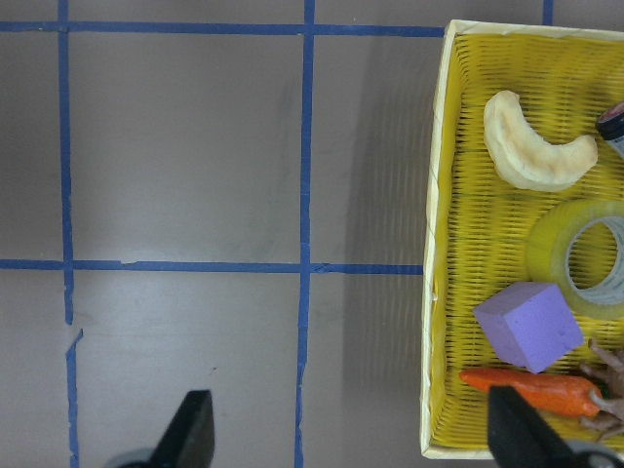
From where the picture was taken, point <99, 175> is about 45.3 cm away.
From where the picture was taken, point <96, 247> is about 46.1 cm away.
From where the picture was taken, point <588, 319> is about 46.3 cm away.
